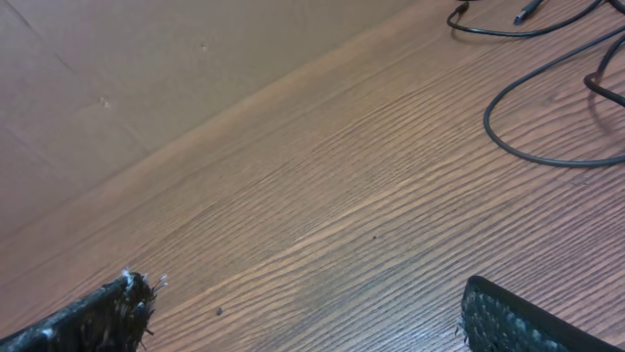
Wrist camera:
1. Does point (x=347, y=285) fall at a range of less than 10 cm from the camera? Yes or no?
No
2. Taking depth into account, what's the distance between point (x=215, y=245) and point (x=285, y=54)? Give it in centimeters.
38.0
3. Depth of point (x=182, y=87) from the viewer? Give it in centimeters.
55.2
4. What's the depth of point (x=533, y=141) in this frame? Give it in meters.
0.264
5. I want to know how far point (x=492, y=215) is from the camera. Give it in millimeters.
233
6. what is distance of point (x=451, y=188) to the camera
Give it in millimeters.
265
